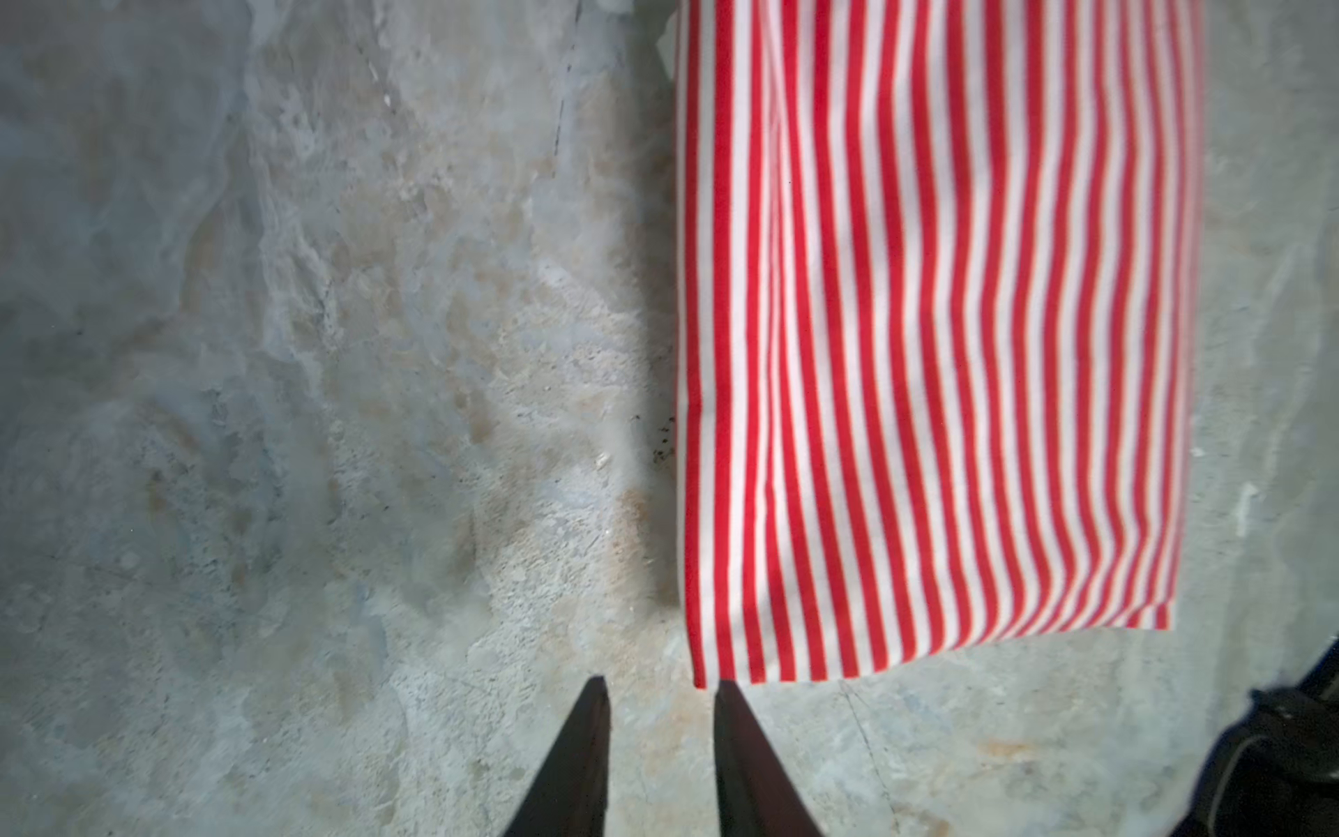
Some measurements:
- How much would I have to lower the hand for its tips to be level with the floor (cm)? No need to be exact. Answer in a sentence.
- To bring its tips level with the floor, the hand must descend 8 cm.
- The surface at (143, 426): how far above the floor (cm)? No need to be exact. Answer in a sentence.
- Measured up from the floor, the surface at (143, 426) is at 0 cm.
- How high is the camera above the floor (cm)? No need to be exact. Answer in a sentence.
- The lens's height over the floor is 16 cm.
